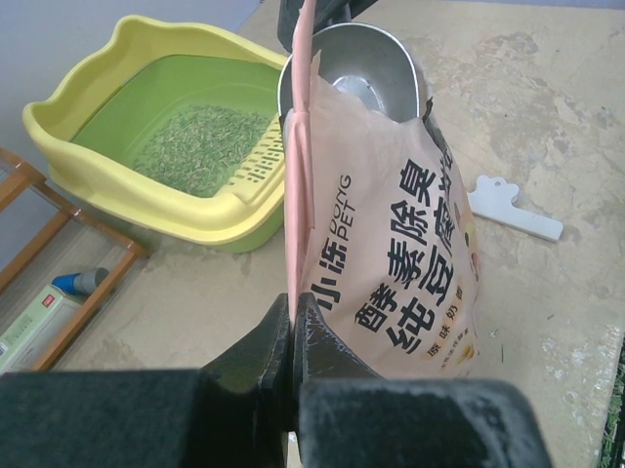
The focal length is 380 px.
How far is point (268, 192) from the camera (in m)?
0.39
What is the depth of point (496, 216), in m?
0.41
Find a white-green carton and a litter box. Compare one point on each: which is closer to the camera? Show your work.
White-green carton: pixel (33, 331), depth ≈ 40.9 cm
Litter box: pixel (133, 104), depth ≈ 59.3 cm
Comparison: 40.9 < 59.3
Closer to the camera: white-green carton
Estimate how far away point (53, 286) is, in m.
0.43
